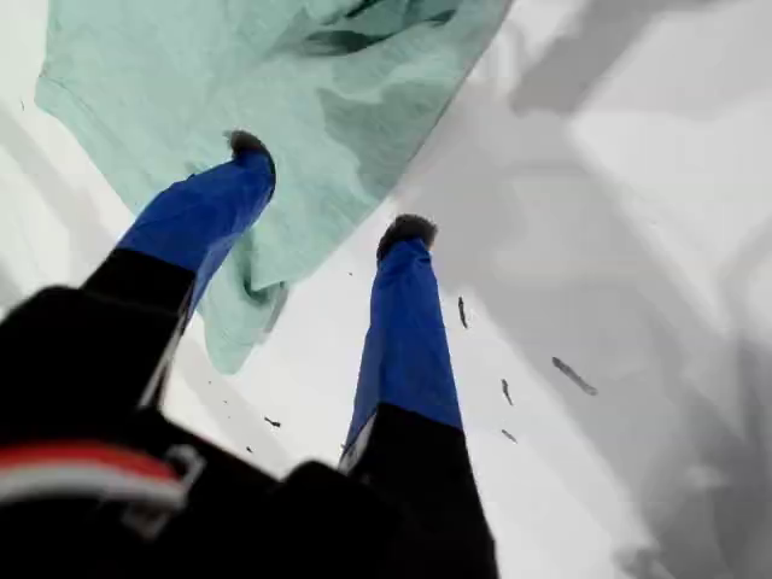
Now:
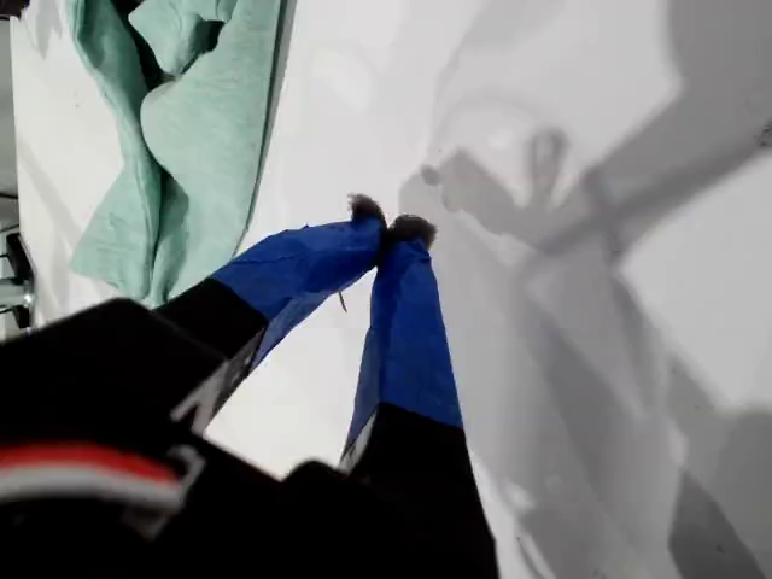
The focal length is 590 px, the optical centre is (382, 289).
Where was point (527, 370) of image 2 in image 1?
[711, 429]
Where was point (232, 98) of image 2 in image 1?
[393, 89]
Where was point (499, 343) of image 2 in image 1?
[685, 400]
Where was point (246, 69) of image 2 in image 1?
[421, 61]
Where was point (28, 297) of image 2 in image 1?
out of view
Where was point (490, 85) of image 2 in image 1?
[758, 169]
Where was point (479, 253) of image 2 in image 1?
[686, 320]
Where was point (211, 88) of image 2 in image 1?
[372, 76]
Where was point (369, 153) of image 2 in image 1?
[564, 187]
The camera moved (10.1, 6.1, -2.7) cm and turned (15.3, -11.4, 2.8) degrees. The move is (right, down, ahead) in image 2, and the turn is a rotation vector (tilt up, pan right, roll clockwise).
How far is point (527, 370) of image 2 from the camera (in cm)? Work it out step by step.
In image 1: (711, 429)
Lens distortion: small
With the camera's turn undone = (711, 429) rotated by (-15.3, 11.4, -2.8) degrees = (954, 627)
Parallax in x = 954 - 527 = 427 px
Pixels from centre = 954 - 382 = 572 px
Depth = (focal length * move right - pixels from centre * move ahead) / parallax = (590 * 10.1 - 572 * (-2.7)) / 427 = (5959 - (-1544.4)) / 427 = 7503.4 / 427 = 17.6 cm
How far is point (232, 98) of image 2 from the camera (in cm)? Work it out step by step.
In image 1: (393, 89)
Lens distortion: small
With the camera's turn undone = (393, 89) rotated by (-15.3, 11.4, -2.8) degrees = (504, 249)
Parallax in x = 504 - 232 = 272 px
Pixels from centre = 504 - 382 = 122 px
Depth = (focal length * move right - pixels from centre * move ahead) / parallax = (590 * 10.1 - 122 * (-2.7)) / 272 = (5959 - (-329.4)) / 272 = 6288.4 / 272 = 23.1 cm
